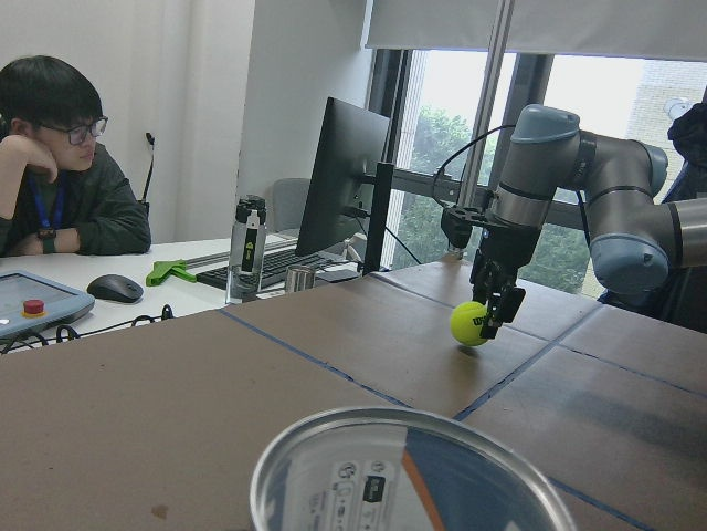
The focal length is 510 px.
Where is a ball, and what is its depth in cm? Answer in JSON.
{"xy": [467, 315], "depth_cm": 77.3}
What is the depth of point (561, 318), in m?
1.022
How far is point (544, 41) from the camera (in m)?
2.254
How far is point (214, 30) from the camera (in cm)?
229.2
